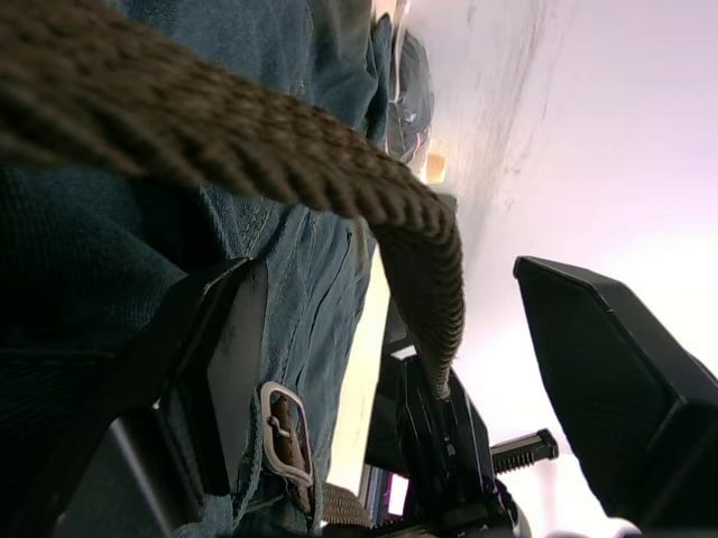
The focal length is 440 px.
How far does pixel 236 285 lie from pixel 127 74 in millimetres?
37

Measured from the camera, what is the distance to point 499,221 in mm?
824

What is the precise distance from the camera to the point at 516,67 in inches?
25.64

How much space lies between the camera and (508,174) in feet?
2.522

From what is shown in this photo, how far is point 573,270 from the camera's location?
85mm

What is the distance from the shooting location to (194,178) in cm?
6.0

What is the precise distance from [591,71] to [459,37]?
0.223m

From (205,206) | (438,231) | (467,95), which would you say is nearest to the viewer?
(438,231)

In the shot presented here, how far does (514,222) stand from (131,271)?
2.664 feet

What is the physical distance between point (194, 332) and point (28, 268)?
0.035 metres

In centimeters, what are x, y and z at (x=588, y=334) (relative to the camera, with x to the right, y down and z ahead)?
(3.9, 1.1, 7.4)

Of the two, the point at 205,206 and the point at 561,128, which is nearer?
the point at 205,206

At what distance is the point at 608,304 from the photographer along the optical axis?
0.233 ft

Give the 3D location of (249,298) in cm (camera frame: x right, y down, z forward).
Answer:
(-2.1, 0.6, 8.6)

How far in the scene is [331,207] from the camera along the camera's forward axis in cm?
6.6

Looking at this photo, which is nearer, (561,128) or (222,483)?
(222,483)

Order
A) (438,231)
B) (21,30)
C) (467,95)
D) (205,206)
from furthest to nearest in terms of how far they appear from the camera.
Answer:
1. (467,95)
2. (205,206)
3. (438,231)
4. (21,30)

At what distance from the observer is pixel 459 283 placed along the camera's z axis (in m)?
0.093

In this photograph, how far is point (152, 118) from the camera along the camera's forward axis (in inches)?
2.29

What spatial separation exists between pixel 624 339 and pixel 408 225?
37mm

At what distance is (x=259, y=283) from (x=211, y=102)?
4.0 cm

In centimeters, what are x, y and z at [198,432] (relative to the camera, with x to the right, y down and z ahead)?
(-2.4, 2.4, 6.5)

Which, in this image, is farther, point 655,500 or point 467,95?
point 467,95
